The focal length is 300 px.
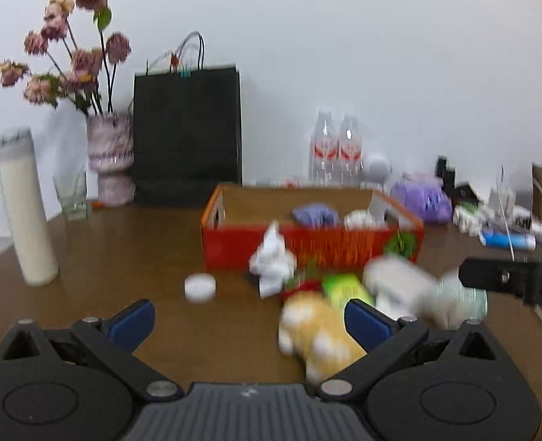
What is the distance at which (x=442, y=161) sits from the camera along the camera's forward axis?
0.75 meters

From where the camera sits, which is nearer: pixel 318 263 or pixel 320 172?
pixel 318 263

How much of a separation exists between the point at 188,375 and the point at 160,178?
52.6 cm

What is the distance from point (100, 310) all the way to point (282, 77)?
0.66 meters

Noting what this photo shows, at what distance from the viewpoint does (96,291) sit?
348mm

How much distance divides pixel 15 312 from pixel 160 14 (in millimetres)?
762

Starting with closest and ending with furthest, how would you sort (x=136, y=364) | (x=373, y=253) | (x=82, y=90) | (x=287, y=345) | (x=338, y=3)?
(x=136, y=364)
(x=287, y=345)
(x=373, y=253)
(x=82, y=90)
(x=338, y=3)

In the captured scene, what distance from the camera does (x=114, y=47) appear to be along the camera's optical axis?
1.633 feet

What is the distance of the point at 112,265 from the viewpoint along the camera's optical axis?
0.42 meters

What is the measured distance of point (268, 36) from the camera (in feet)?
2.16

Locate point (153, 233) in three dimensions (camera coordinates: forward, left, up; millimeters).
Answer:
(538, 223, -25)

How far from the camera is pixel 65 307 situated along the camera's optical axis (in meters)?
0.31

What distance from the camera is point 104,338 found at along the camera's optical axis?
7.5cm

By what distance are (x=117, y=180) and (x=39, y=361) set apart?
2.345ft

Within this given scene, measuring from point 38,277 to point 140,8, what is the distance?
0.72 metres

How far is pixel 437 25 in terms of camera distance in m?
0.63

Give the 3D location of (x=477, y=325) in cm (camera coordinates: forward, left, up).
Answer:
(8.0, -7.1, -3.5)

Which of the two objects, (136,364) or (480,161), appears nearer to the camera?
(136,364)

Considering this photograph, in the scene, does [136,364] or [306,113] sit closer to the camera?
[136,364]

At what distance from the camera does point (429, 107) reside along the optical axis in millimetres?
720

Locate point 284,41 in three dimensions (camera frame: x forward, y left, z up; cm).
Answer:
(66.2, -4.2, 45.6)

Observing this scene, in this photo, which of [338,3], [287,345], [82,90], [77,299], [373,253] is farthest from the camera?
[338,3]

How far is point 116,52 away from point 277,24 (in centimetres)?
40.0
